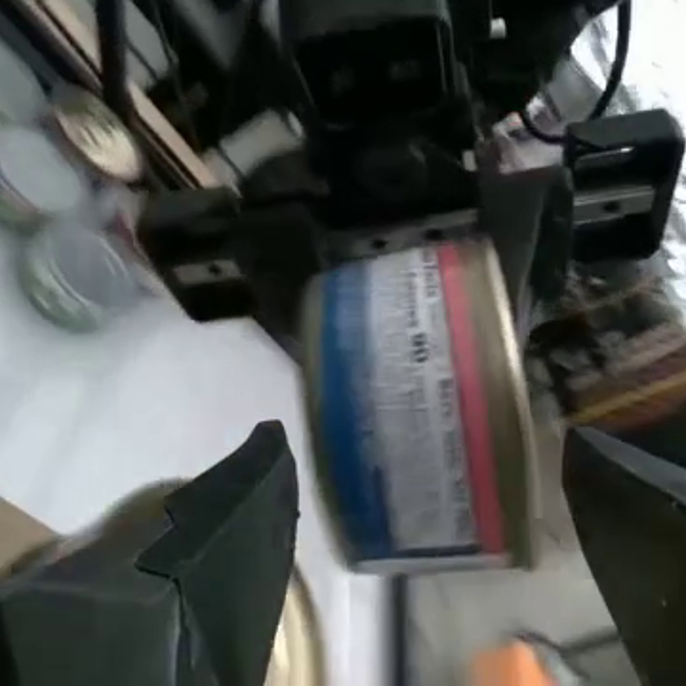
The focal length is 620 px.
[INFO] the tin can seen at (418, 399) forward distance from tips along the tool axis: 2cm
